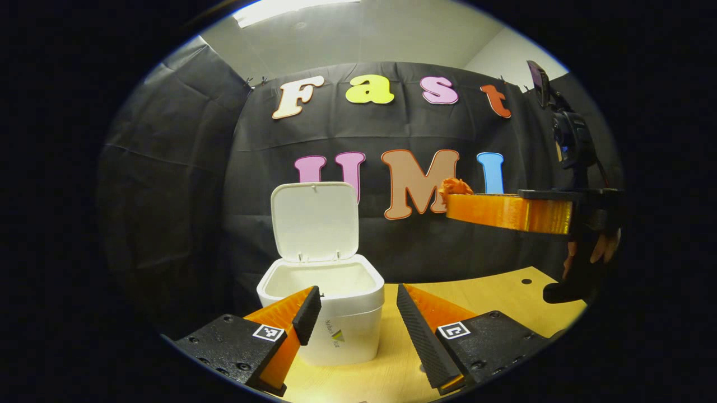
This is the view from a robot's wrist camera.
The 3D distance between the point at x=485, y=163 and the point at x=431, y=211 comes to 34.4 cm.
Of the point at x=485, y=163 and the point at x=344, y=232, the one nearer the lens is the point at x=344, y=232.
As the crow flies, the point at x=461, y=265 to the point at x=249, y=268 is 100.8 cm.
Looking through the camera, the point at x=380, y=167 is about 67.1 cm away.
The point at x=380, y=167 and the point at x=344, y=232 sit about 38.0 cm from each other.
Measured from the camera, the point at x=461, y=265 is 64.1 cm away.
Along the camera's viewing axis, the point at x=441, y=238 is 65.4 cm out.
